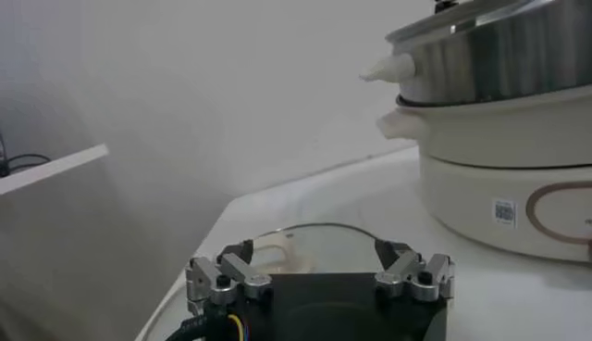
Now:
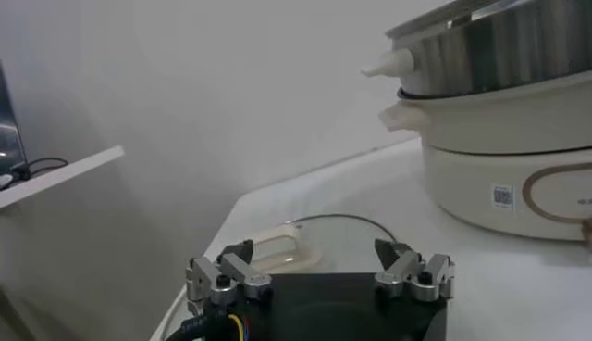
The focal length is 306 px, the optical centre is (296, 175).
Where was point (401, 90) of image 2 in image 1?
[400, 97]
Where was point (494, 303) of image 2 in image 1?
[494, 326]
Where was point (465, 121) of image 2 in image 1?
[467, 132]
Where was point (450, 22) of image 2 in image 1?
[453, 27]
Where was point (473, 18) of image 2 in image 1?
[478, 24]
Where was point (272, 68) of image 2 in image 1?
[268, 70]
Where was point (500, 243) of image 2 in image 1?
[500, 260]
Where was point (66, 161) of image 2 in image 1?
[48, 158]
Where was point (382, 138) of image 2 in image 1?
[378, 146]
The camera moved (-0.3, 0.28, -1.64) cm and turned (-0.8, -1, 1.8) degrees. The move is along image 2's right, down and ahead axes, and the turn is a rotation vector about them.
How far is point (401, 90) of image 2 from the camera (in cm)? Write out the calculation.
Same point in image 1: (400, 97)
Lens distortion: small
Without the rotation = (400, 97) rotated by (0.8, 1, -1.8) degrees = (404, 89)
Parallax in x = 404 - 401 = 3 px, too small to triangulate
Estimated depth ≈ 35.8 cm
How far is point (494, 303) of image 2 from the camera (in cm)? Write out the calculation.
Same point in image 1: (494, 326)
Lens distortion: small
Without the rotation = (494, 326) rotated by (0.8, 1, -1.8) degrees = (505, 316)
Parallax in y = 316 - 303 = 13 px
Pixels from centre = 316 - 175 = 141 px
Depth = (focal length × move down - pixels from centre × move ahead) / parallax = (306 × 0.28 - 141 × (-1.64)) / 13 = (85.68 - (-231.24)) / 13 = 316.92 / 13 = 24.4 cm
